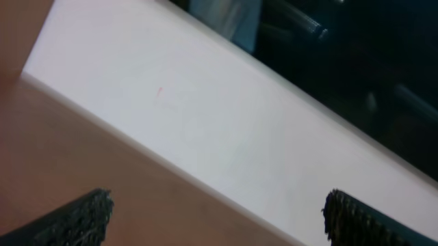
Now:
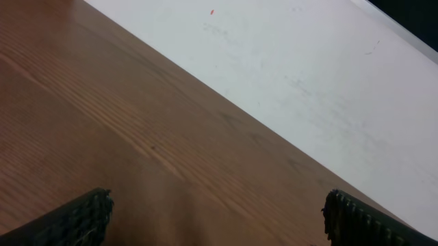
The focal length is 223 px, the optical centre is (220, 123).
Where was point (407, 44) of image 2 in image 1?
[320, 118]
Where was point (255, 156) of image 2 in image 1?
[202, 228]
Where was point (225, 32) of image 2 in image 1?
[171, 109]
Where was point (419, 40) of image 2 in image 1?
[327, 115]
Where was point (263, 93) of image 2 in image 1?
[210, 162]
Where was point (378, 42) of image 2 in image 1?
[299, 116]
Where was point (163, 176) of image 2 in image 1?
out of view
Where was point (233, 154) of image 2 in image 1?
[178, 229]
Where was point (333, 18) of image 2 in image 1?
[261, 98]
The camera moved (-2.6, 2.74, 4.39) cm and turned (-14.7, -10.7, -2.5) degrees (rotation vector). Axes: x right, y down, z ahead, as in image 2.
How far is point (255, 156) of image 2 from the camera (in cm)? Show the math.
Same point in image 1: (202, 228)
Lens distortion: small
Corrected for the turn = (202, 228) rotated by (14.7, 10.7, 2.5) degrees = (241, 164)
Parallax in x = 241 - 255 = -14 px
Pixels from centre = 241 - 220 = 21 px
Depth = (focal length * move right - pixels from centre * move ahead) / parallax = (223 * (-2.6) - 21 * 4.39) / (-14) = (-579.8 - 92.19) / (-14) = -671.99 / (-14) = 48.0 cm
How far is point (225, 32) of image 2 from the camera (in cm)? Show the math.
Same point in image 1: (171, 109)
Lens distortion: small
Corrected for the turn = (171, 109) rotated by (14.7, 10.7, 2.5) degrees = (214, 49)
Parallax in y = 49 - 32 = 17 px
Pixels from centre = 49 - 123 = -74 px
Depth = (focal length * move down - pixels from centre * move ahead) / parallax = (223 * 2.74 - (-74) * 4.39) / 17 = (611.02 - (-324.86)) / 17 = 935.88 / 17 = 55.1 cm
